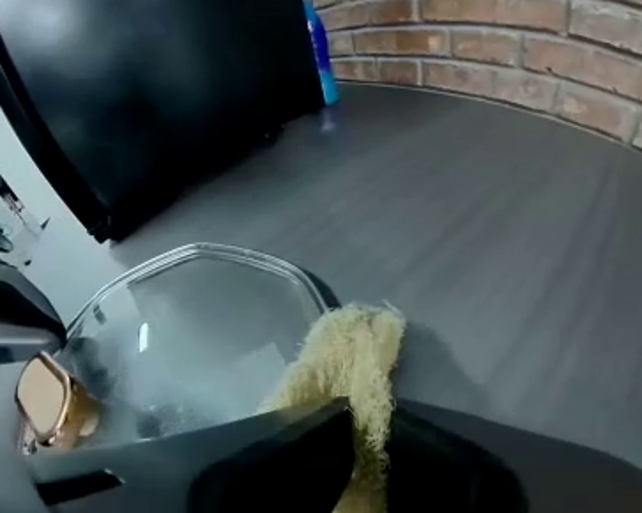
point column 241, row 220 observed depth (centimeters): 27
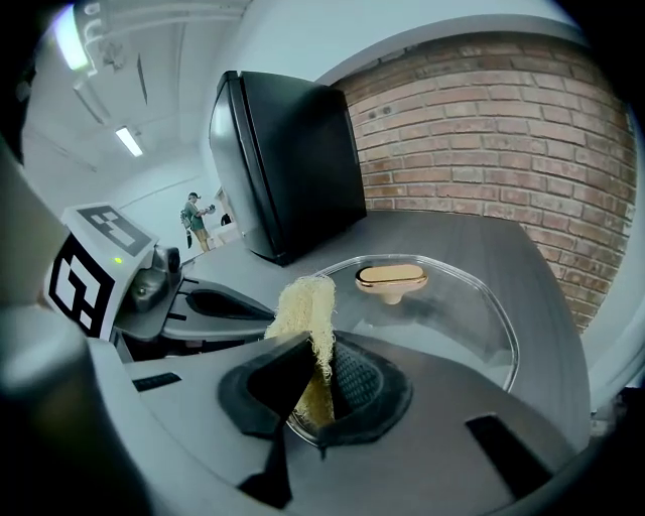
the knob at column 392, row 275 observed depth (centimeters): 14
